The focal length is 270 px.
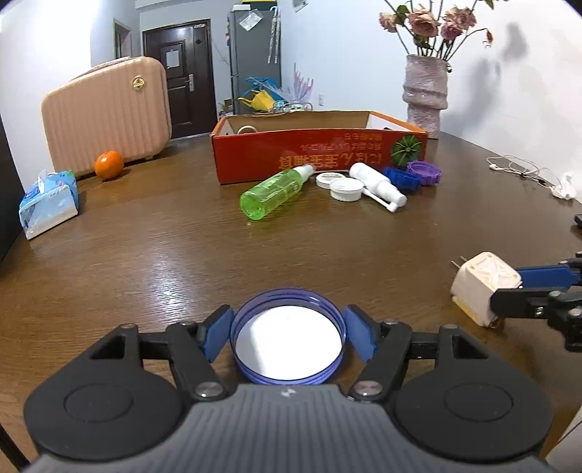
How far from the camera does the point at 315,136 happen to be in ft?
1.139

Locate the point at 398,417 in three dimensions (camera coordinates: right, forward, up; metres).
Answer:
(0.023, 0.046, -0.037)

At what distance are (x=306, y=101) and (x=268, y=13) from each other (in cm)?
139.3

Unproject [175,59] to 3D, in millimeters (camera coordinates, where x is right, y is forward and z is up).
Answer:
(-1924, 3507, 3074)

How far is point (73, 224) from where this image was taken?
30.3 centimetres

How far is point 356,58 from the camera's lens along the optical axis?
125.5cm

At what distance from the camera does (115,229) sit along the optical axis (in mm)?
286

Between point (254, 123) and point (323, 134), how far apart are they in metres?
0.242

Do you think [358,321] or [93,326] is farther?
[93,326]

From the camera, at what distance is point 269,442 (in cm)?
4.1

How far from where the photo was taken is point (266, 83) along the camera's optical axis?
2352mm

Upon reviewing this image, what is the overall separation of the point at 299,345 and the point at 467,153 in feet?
2.189

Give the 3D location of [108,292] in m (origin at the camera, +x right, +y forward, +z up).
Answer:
(-0.158, 0.196, -0.043)

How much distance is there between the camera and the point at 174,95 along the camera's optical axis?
3856 millimetres

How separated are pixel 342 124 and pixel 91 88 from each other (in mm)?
560

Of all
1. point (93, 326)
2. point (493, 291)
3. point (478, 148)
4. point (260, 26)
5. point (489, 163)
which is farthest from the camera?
point (260, 26)

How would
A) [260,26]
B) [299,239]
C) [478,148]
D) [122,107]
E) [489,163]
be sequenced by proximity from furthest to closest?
[260,26] > [478,148] > [489,163] > [122,107] > [299,239]

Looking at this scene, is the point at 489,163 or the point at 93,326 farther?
the point at 489,163

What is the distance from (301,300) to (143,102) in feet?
1.747

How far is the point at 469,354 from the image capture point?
0.072 metres

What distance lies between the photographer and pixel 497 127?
1.913ft

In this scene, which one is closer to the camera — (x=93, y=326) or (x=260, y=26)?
(x=93, y=326)

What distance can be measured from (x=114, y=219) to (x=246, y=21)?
3.082m
